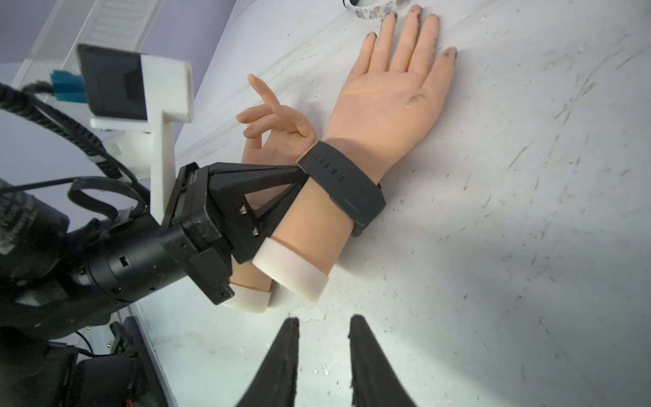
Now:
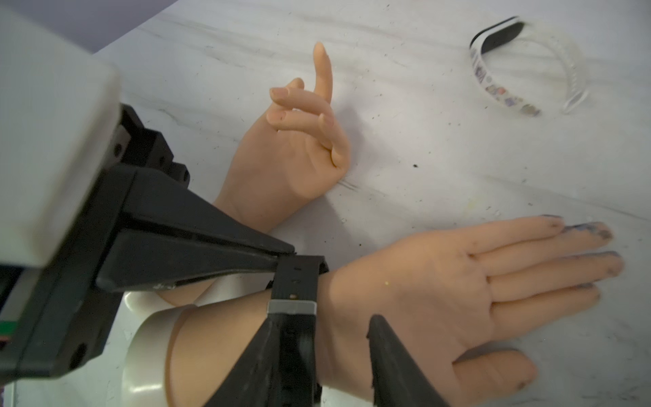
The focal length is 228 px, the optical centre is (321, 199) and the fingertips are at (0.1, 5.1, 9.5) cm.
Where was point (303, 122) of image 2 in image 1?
[267, 122]
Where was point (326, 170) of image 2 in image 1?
[301, 142]
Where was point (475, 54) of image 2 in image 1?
[349, 7]
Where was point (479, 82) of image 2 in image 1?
[364, 18]
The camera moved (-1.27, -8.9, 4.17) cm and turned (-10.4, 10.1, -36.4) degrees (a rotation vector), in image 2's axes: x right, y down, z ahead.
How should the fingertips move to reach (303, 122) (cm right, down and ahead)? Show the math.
In image 1: (267, 122)
Lens distortion: small
Without the rotation = (267, 122) rotated by (10.4, -10.1, 36.4) degrees = (297, 37)
Parallax in y = 37 - 122 = -85 px
Pixels from centre = 37 - 199 = -162 px
Depth = (focal length * move down - pixels from centre * move ahead) / parallax = (228 * (-8.9) - (-162) * 4.17) / (-85) = (-2029.2 - (-675.54)) / (-85) = -1353.66 / (-85) = 15.9 cm
Right of the camera ≈ -1.2 cm
Down from the camera ≈ -5.0 cm
Offset = (right, down, depth) - fingertips = (-1.2, -5.0, 15.9) - (0.1, 5.1, 9.5) = (-1.3, -10.1, 6.4) cm
Would closing now pinch that exact spot? no
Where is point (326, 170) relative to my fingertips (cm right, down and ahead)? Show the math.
In image 1: (301, 142)
Lens distortion: small
Without the rotation = (301, 142) rotated by (10.4, -10.1, 36.4) degrees = (315, 83)
Parallax in y = 83 - 170 = -87 px
Pixels from centre = 83 - 199 = -116 px
Depth = (focal length * move down - pixels from centre * move ahead) / parallax = (228 * (-8.9) - (-116) * 4.17) / (-87) = (-2029.2 - (-483.72)) / (-87) = -1545.48 / (-87) = 17.8 cm
Right of the camera ≈ 0.4 cm
Down from the camera ≈ -2.1 cm
Offset = (right, down, depth) - fingertips = (0.4, -2.1, 17.8) - (0.1, 5.1, 9.5) = (0.3, -7.2, 8.3) cm
Would closing now pinch that exact spot? no
